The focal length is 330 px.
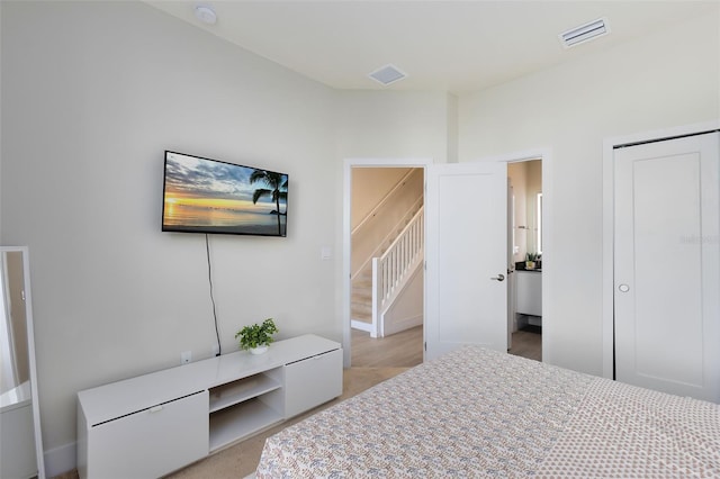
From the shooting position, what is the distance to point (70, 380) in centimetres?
195

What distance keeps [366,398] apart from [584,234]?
8.11 ft

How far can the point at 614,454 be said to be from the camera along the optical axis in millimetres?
1100

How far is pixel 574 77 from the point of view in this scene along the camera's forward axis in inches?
116

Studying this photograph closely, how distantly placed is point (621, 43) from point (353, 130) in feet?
7.77

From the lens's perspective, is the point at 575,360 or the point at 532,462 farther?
the point at 575,360

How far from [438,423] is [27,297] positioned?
2.15m

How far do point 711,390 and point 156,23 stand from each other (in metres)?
4.60

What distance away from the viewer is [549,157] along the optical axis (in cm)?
309

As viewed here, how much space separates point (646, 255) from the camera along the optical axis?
255cm

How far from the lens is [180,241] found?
2.42 meters

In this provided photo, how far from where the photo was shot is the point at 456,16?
2367 millimetres

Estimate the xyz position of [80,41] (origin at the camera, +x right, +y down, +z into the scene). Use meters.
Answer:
(-1.68, -1.19, 2.00)

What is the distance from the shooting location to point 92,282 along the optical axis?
2.03 metres

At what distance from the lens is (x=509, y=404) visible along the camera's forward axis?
144cm

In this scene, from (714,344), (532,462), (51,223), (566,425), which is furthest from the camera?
(714,344)

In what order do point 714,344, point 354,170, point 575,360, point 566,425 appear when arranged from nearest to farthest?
point 566,425 < point 714,344 < point 575,360 < point 354,170

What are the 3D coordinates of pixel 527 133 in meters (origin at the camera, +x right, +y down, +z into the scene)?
(1.63, -1.04, 3.25)

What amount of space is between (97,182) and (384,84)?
8.50 feet

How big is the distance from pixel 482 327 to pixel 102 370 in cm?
311

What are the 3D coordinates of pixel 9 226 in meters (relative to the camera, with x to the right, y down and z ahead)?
(-1.89, -0.07, 1.80)

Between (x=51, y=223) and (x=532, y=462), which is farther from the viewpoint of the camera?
(x=51, y=223)
